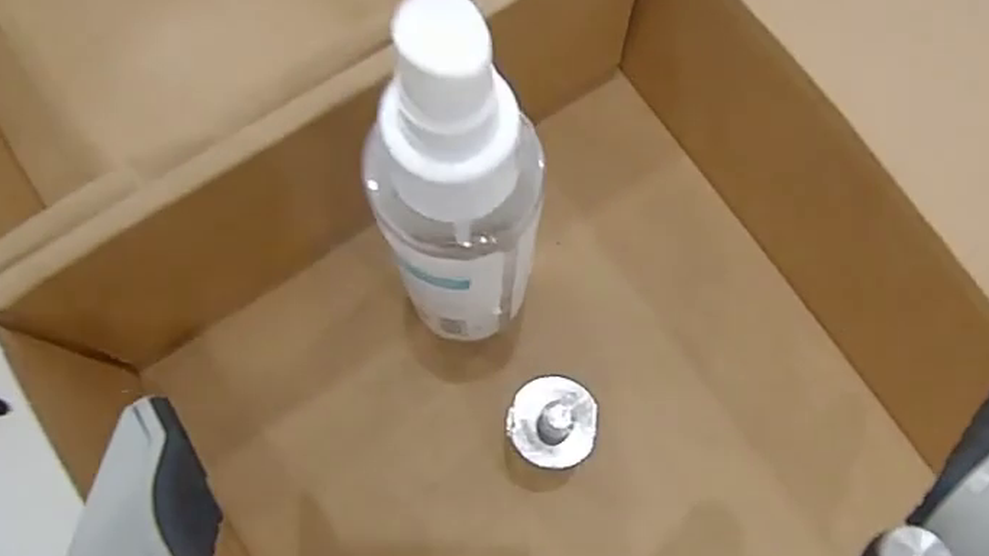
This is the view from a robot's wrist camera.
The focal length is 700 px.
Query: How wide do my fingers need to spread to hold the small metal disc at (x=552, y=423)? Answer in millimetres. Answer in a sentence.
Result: Measured across, the small metal disc at (x=552, y=423) comes to 25 mm.
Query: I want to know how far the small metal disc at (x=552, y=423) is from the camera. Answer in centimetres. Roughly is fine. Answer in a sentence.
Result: The small metal disc at (x=552, y=423) lies at roughly 19 cm from the camera.
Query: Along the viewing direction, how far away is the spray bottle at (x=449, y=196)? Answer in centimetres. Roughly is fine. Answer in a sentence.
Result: The spray bottle at (x=449, y=196) sits 13 cm from the camera.
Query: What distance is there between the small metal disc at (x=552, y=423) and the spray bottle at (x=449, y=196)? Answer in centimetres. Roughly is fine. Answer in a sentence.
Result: The direct distance between the small metal disc at (x=552, y=423) and the spray bottle at (x=449, y=196) works out to 7 cm.
